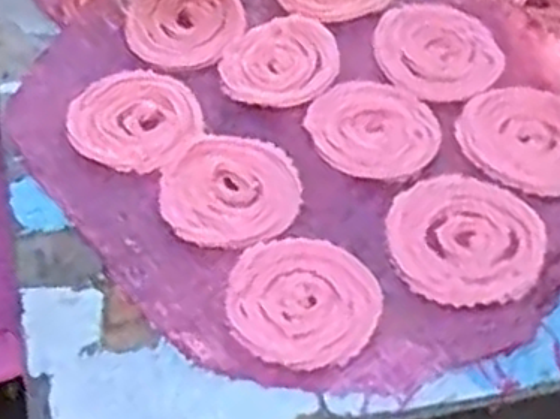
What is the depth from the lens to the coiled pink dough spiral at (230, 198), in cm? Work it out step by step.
Opposite edges: (158, 191), (302, 191)
Actual size parallel to the image plane: about 8.6 cm
Apparent size = 302 - 158 = 144 px
Focal length: about 920 px
Depth = focal length * actual size / apparent size = 920 * 8.6 / 144 = 54.9 cm
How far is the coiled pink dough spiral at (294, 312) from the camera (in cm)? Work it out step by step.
Opposite edges: (224, 304), (383, 304)
Actual size parallel to the image plane: about 8.6 cm
Apparent size = 383 - 224 = 159 px
Depth = focal length * actual size / apparent size = 920 * 8.6 / 159 = 49.8 cm
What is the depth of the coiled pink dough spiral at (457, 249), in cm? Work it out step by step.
Opposite edges: (386, 237), (548, 237)
Actual size parallel to the image plane: about 9.2 cm
Apparent size = 548 - 386 = 162 px
Depth = focal length * actual size / apparent size = 920 * 9.2 / 162 = 52.2 cm
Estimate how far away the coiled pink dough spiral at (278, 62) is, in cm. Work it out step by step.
Opposite edges: (217, 65), (339, 64)
Actual size parallel to the image plane: about 8.2 cm
Apparent size = sqrt((339 - 217)^2 + (65 - 64)^2) = 122 px
Depth = focal length * actual size / apparent size = 920 * 8.2 / 122 = 61.8 cm
